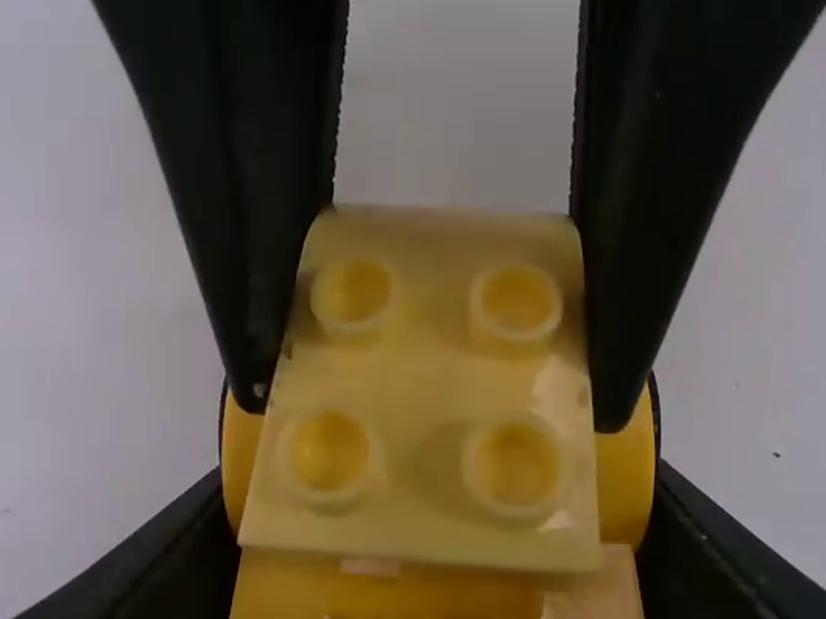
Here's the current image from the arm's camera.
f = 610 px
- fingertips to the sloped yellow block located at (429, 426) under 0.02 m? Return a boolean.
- False
